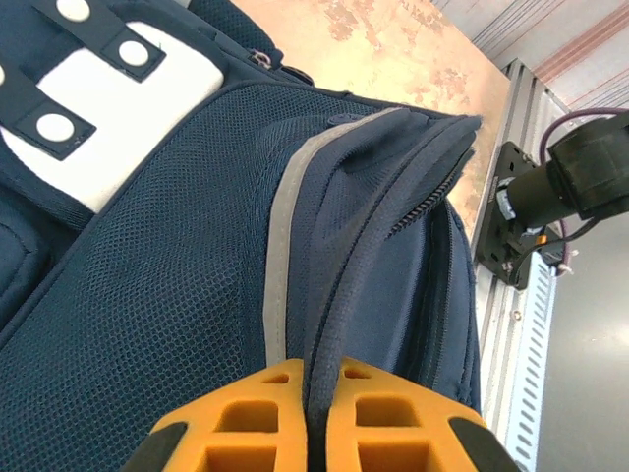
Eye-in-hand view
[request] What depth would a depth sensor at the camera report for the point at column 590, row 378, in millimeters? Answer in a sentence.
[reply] The distance from the camera to the point at column 590, row 378 is 416 mm.
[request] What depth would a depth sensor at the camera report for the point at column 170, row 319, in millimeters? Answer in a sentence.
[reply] The distance from the camera to the point at column 170, row 319 is 137 mm.
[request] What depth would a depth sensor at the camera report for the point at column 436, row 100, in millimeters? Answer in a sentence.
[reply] The distance from the camera to the point at column 436, row 100 is 465 mm.
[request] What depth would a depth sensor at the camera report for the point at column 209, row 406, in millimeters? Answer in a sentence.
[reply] The distance from the camera to the point at column 209, row 406 is 69 mm.
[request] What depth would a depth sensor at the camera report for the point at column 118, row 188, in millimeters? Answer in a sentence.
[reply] The distance from the camera to the point at column 118, row 188 is 172 mm.
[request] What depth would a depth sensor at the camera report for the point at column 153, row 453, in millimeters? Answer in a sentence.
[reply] The distance from the camera to the point at column 153, row 453 is 56 mm.
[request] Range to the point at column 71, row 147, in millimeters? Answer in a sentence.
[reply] The depth of the point at column 71, row 147 is 170 mm.
